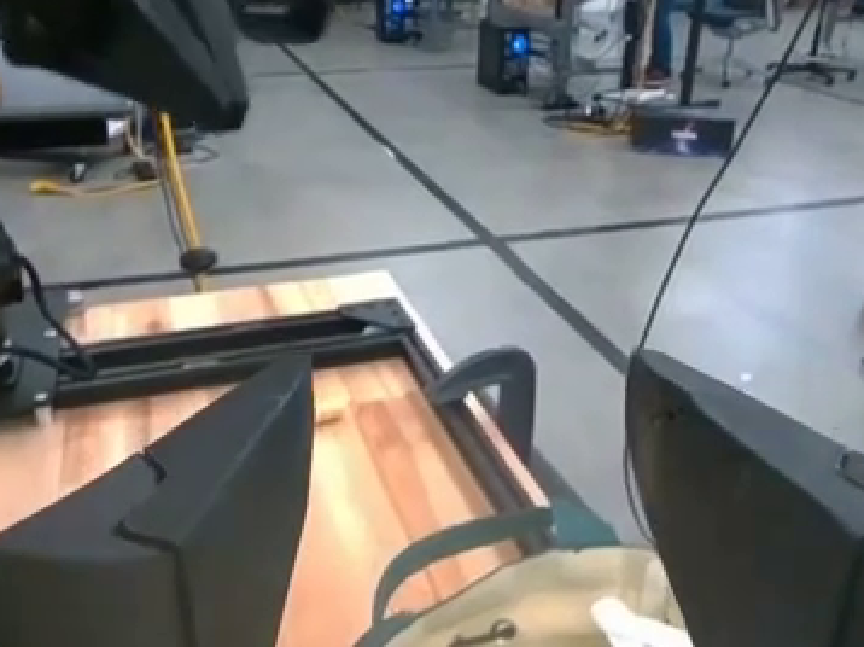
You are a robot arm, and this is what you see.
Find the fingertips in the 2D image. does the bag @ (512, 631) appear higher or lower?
lower
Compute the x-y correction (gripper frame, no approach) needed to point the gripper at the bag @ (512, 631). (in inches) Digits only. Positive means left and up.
(-1.4, -8.0)
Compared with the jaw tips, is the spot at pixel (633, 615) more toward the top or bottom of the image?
bottom
